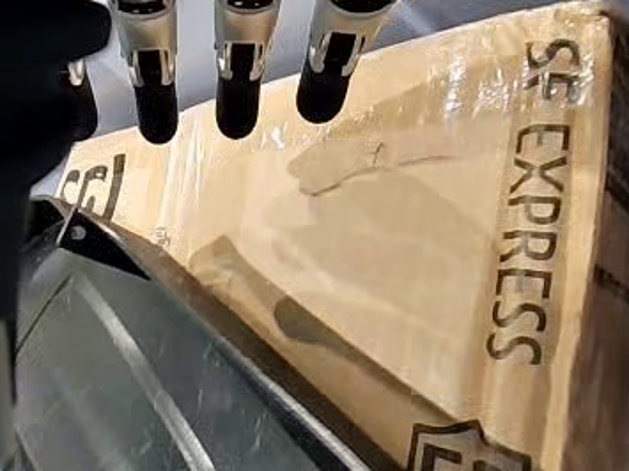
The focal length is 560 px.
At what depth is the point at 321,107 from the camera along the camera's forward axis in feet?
0.541

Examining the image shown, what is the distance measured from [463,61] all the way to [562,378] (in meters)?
0.103

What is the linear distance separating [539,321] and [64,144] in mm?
132

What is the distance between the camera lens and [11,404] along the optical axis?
74 mm

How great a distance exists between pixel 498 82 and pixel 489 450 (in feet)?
0.353

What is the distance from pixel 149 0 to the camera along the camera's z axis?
0.393ft

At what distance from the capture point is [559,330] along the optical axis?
15.3 centimetres

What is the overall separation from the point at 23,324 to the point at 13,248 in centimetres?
21.1

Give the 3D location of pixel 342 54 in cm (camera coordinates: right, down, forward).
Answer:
(0.7, -4.7, 14.6)

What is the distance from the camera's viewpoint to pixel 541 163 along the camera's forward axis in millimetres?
171

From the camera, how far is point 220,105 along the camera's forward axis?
0.173 meters

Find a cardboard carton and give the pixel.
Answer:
(470, 213)

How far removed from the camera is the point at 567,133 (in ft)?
0.554

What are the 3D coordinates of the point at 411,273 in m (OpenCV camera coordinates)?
(0.029, 0.012, 0.181)

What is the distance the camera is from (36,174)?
57 millimetres
